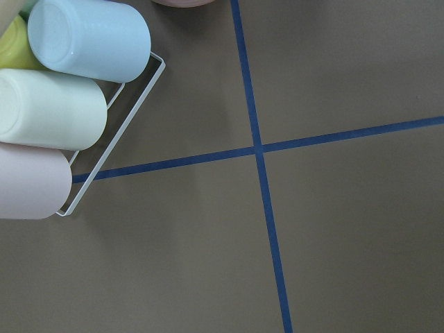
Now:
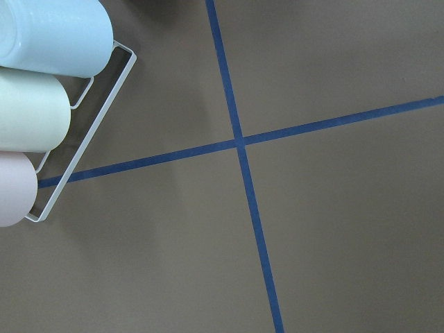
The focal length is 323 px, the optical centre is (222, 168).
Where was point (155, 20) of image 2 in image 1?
[184, 31]
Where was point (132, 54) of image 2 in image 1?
[162, 62]
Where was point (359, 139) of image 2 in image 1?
[372, 152]
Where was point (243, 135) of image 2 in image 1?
[262, 143]
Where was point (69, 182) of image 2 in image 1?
[95, 179]
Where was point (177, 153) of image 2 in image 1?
[198, 157]
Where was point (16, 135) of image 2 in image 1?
[60, 134]
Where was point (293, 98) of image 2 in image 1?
[311, 110]
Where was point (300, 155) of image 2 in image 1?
[315, 165]
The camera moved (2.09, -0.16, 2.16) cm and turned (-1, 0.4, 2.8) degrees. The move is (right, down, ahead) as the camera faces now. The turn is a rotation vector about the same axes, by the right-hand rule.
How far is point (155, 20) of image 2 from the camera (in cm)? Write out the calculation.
In image 1: (184, 31)
Lens distortion: small
Without the rotation = (184, 31) rotated by (1, -0.4, -2.8) degrees = (175, 26)
Parallax in x = 175 - 155 = 20 px
Pixels from centre = 175 - 222 = -47 px
Depth = (focal length * move right - pixels from centre * move ahead) / parallax = (323 * 2.09 - (-47) * 2.16) / 20 = (675.07 - (-101.52)) / 20 = 776.59 / 20 = 38.8 cm
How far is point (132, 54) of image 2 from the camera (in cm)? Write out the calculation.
In image 1: (162, 62)
Lens distortion: small
Without the rotation = (162, 62) rotated by (1, -0.4, -2.8) degrees = (154, 59)
Parallax in x = 154 - 132 = 22 px
Pixels from centre = 154 - 222 = -68 px
Depth = (focal length * move right - pixels from centre * move ahead) / parallax = (323 * 2.09 - (-68) * 2.16) / 22 = (675.07 - (-146.88)) / 22 = 821.95 / 22 = 37.4 cm
